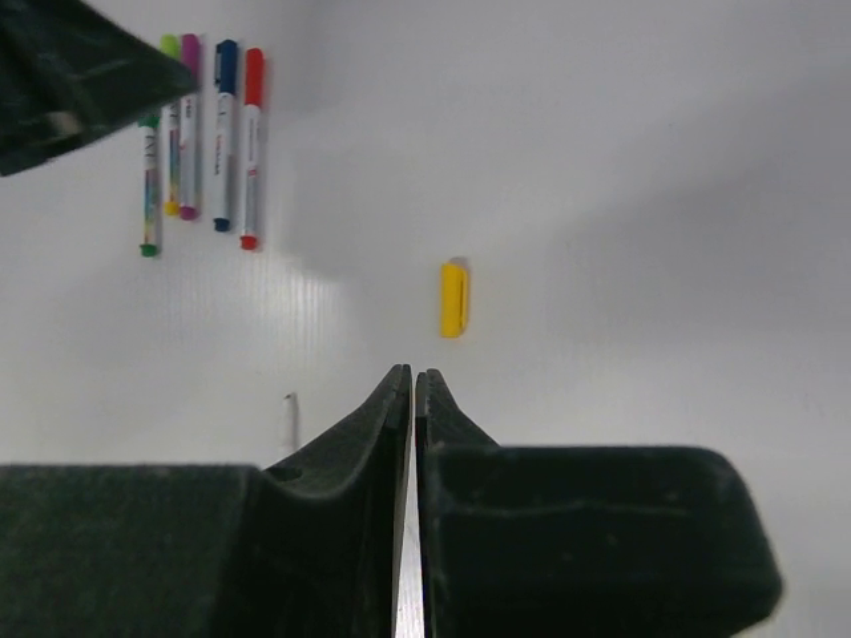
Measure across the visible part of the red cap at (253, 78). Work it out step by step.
Physical size ≈ 4.1 cm
Edge pixels: (253, 104), (255, 48)
Apparent size = √((255 − 253)² + (104 − 48)²) = 56 px
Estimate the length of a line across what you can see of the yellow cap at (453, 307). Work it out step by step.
Physical size ≈ 4.2 cm
Edge pixels: (453, 337), (455, 262)
Apparent size = √((455 − 453)² + (337 − 262)²) = 75 px
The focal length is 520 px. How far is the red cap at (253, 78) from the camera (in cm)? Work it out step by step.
Distance from the camera = focal length × physical size / apparent size = 520 × 4.1 / 56 = 38.1 cm
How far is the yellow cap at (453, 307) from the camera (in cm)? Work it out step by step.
Distance from the camera = focal length × physical size / apparent size = 520 × 4.2 / 75 = 29.1 cm
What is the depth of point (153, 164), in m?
0.384
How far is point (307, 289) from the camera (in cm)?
33.2
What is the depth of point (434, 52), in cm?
32.4
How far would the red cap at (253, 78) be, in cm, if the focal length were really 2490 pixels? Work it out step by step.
Distance from the camera = focal length × physical size / apparent size = 2490 × 4.1 / 56 = 182.3 cm
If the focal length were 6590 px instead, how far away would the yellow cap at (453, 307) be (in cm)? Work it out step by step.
Distance from the camera = focal length × physical size / apparent size = 6590 × 4.2 / 75 = 369.0 cm
